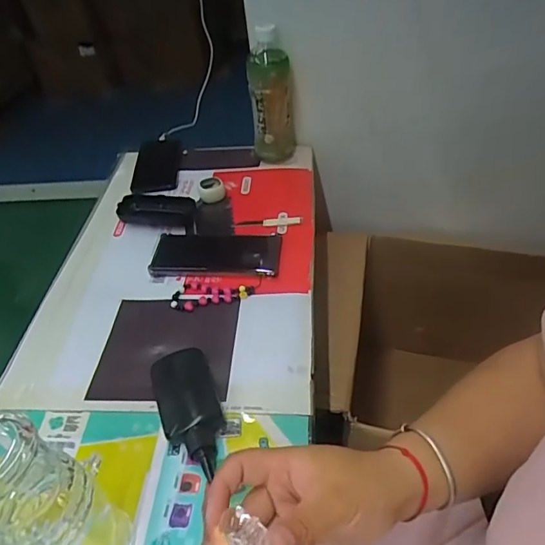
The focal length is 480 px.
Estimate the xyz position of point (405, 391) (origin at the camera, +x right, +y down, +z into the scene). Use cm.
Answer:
(28.7, 25.7, 103.9)

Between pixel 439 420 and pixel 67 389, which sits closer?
pixel 439 420

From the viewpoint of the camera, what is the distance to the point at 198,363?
0.497 metres

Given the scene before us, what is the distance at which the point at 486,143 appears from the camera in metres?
0.734

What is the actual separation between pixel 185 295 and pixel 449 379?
67.5 centimetres

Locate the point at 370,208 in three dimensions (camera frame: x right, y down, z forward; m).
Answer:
(0.180, -0.117, 0.879)

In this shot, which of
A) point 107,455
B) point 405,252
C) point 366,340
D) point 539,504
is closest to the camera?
point 539,504

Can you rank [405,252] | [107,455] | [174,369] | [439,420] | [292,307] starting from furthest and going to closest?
[405,252], [292,307], [174,369], [107,455], [439,420]

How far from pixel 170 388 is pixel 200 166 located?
429 millimetres

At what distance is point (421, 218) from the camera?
933 millimetres

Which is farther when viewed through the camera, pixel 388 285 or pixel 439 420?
pixel 388 285

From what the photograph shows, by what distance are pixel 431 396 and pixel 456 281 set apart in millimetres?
307

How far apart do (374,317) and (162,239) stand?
0.491 m

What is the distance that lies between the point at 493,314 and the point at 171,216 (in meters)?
0.610

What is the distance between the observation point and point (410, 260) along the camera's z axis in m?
0.856

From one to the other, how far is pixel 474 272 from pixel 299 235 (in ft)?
1.175

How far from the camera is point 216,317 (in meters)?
0.551

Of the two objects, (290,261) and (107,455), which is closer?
(107,455)

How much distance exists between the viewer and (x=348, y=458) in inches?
12.88

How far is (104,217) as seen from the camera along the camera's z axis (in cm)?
68.4

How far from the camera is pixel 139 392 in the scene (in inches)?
19.29

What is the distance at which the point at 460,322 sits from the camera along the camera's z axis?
36.51 inches

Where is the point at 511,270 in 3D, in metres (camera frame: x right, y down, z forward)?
(0.403, -0.003, 0.811)
